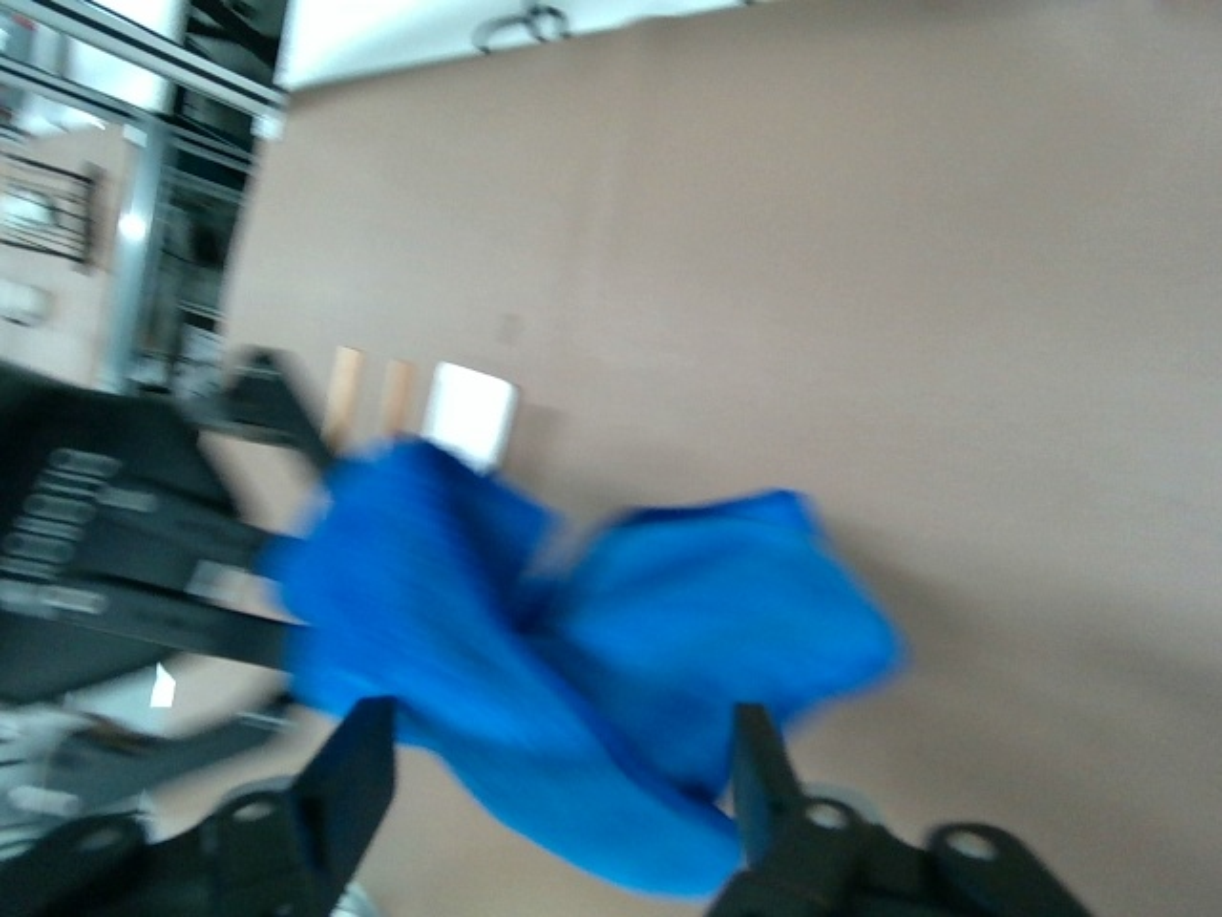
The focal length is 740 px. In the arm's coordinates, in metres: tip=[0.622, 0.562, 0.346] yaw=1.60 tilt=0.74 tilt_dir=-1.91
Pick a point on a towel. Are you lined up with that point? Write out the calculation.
Towel: at (573, 650)
Going straight down, the gripper lands at: (594, 723)
Offset right in the picture: about -0.022 m
Offset up in the picture: about 0.014 m
Picture right, in the arm's axes = (cos(yaw), sin(yaw)) = (cos(1.60), sin(1.60)) = (-0.029, 1.000)
Picture up, in the arm's axes = (-sin(yaw), cos(yaw)) = (-1.000, -0.029)
Move = offset right * picture right + offset up * picture up = -0.022 * (-0.029, 1.000) + 0.014 * (-1.000, -0.029) = (-0.013, -0.022) m
New position = tip + move = (0.622, 0.562) + (-0.013, -0.022) = (0.609, 0.540) m
Distance to move = sqrt((-0.013)^2 + (-0.022)^2) = 0.026 m
Lined up (within 0.02 m)? 0.026 >= 0.02, so no
